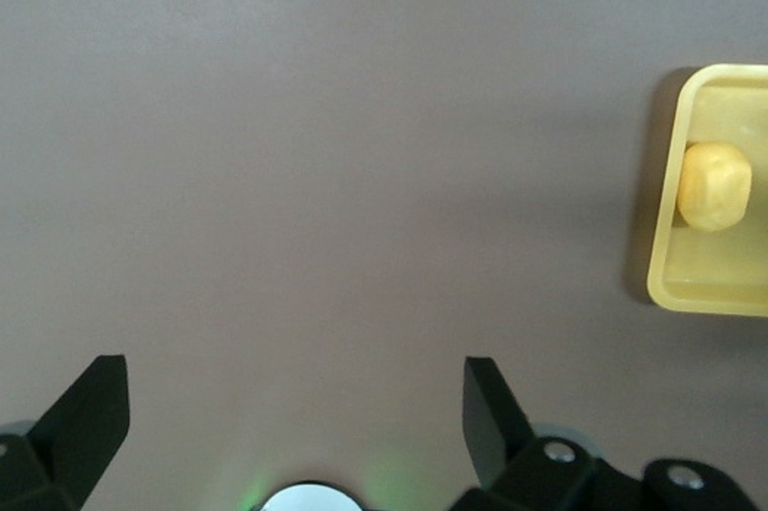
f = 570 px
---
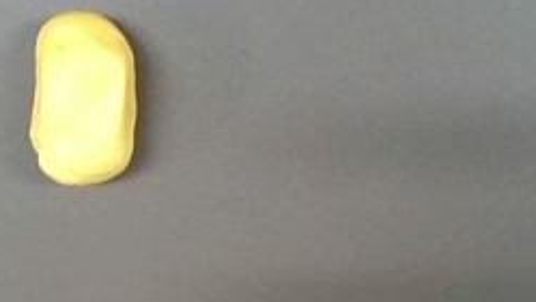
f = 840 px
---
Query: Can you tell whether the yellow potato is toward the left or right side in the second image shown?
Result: left
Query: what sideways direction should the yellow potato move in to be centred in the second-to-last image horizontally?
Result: left
